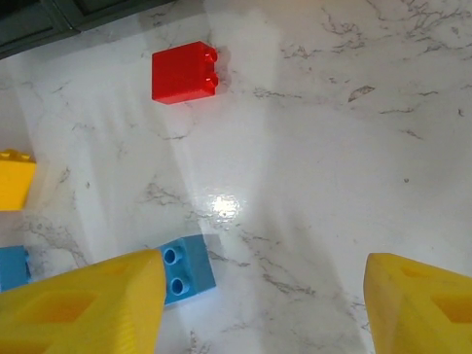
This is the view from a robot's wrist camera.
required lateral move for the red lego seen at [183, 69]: Left
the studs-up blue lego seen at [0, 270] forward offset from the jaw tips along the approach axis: 0.13 m
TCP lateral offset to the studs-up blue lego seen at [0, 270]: 0.19 m to the left
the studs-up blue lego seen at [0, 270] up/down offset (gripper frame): 0.13 m down
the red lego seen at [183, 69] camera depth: 0.24 m
